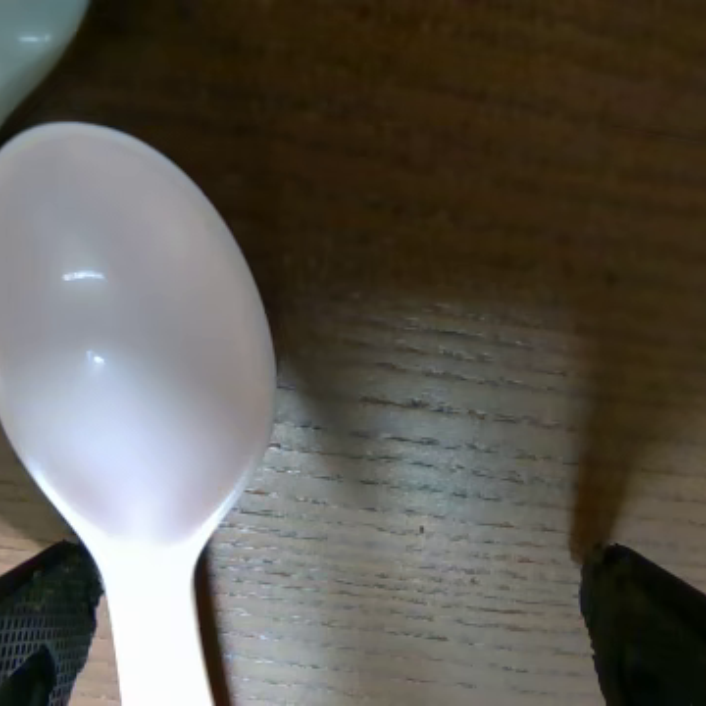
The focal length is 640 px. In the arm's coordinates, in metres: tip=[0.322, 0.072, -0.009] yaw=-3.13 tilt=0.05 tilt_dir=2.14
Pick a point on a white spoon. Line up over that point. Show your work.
White spoon: pixel (120, 320)
Going straight down, the gripper lands at: (326, 558)
Error right in the picture ≈ -0.022 m
Error up in the picture ≈ 0.045 m
Picture right, in the arm's axes = (cos(yaw), sin(yaw)) = (cos(-3.13), sin(-3.13)) = (-1.000, -0.012)
Picture up, in the arm's axes = (-sin(yaw), cos(yaw)) = (0.012, -1.000)
Move = error right * picture right + error up * picture up = -0.022 * (-1.000, -0.012) + 0.045 * (0.012, -1.000) = (0.023, -0.045) m
New position = tip + move = (0.322, 0.072) + (0.023, -0.045) = (0.345, 0.027) m
Length of the move = sqrt(0.023^2 + (-0.045)^2) = 0.051 m
Lined up already (within 0.02 m)? 0.051 >= 0.02, so no
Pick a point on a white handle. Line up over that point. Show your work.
White handle: pixel (167, 628)
Going straight down, the gripper lands at: (326, 558)
Error right in the picture ≈ -0.024 m
Error up in the picture ≈ -0.009 m
Picture right, in the arm's axes = (cos(yaw), sin(yaw)) = (cos(-3.13), sin(-3.13)) = (-1.000, -0.012)
Picture up, in the arm's axes = (-sin(yaw), cos(yaw)) = (0.012, -1.000)
Move = error right * picture right + error up * picture up = -0.024 * (-1.000, -0.012) + (-0.009) * (0.012, -1.000) = (0.024, 0.009) m
New position = tip + move = (0.322, 0.072) + (0.024, 0.009) = (0.346, 0.081) m
Length of the move = sqrt(0.024^2 + 0.009^2) = 0.026 m
Lined up already (within 0.02 m)? 0.026 >= 0.02, so no
